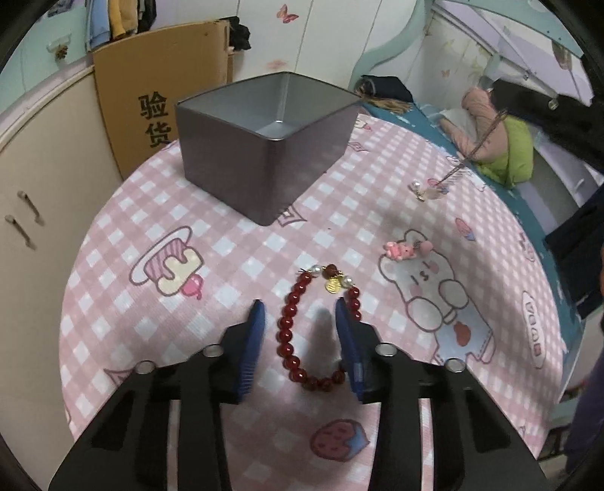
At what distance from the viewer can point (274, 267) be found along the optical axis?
5.72 inches

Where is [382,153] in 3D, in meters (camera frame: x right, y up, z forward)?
(0.103, 0.118, 0.252)

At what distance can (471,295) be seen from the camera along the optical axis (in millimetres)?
161

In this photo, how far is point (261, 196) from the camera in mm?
140

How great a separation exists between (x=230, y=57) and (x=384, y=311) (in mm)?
1153

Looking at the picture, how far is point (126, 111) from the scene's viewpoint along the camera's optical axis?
1.724 ft

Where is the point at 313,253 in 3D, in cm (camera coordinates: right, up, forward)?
(1.0, -0.2, 15.6)

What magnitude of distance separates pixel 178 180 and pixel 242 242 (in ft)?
0.287

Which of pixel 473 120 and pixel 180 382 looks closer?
pixel 180 382

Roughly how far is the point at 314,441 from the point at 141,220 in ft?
0.603

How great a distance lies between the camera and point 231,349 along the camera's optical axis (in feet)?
0.257

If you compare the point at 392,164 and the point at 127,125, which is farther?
the point at 127,125

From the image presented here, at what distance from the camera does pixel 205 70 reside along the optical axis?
0.511 metres

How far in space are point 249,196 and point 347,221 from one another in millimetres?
78

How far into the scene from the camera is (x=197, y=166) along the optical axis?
6.05 inches

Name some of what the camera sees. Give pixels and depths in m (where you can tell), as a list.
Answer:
- small pearl earring (417,186): 0.225 m
- pink checked tablecloth (150,234): 0.141 m
- red bead bracelet (286,332)
- grey tin box (264,162): 0.118 m

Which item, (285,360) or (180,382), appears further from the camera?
(285,360)

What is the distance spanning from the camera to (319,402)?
0.105 meters
